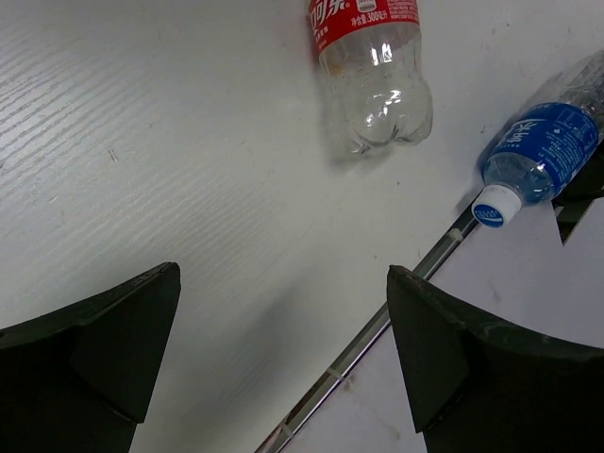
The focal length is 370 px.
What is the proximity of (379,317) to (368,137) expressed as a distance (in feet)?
0.480

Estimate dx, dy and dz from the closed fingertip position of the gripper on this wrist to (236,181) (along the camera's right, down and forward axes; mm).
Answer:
(-30, -46, 77)

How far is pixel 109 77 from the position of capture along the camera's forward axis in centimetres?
18.9

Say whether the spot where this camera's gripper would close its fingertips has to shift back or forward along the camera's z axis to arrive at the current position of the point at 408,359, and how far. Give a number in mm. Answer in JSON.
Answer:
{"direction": "back", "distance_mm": 30}

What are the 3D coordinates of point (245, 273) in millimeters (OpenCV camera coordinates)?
(-31, 27, 235)

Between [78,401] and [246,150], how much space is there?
0.170 m

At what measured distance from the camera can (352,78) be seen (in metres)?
0.209

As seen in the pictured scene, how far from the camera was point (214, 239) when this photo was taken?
22.4cm

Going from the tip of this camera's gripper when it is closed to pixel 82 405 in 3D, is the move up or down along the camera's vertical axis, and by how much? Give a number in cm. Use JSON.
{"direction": "down", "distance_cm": 2.4}

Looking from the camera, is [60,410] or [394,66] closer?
[60,410]

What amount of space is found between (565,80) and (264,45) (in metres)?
0.335

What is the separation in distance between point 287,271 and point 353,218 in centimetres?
6.4

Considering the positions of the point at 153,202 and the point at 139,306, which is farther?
the point at 153,202

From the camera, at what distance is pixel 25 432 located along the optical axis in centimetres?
7.0

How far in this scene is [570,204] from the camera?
0.409 meters

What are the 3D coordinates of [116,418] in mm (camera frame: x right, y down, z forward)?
(-49, 52, 100)

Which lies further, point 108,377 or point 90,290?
point 90,290

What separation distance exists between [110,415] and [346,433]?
9.09 inches

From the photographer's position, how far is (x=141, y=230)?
0.203 meters

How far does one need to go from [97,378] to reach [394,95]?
19.7 centimetres

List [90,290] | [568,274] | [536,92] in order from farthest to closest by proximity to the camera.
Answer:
[568,274] → [536,92] → [90,290]

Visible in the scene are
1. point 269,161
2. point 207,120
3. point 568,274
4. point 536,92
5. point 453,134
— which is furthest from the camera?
point 568,274

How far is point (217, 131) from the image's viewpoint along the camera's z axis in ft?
0.715

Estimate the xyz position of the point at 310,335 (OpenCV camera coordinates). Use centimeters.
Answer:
(1.1, 7.5, 26.3)

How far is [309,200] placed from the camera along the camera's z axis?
0.251m

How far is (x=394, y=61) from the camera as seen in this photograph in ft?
0.684

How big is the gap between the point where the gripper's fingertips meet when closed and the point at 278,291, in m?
0.101
